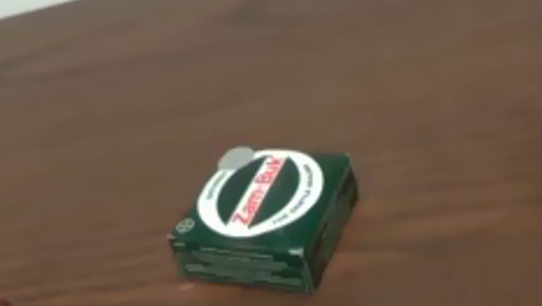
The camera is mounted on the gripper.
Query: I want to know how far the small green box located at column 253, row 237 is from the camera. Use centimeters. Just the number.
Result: 31
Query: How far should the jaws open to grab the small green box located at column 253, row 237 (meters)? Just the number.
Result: 0.07
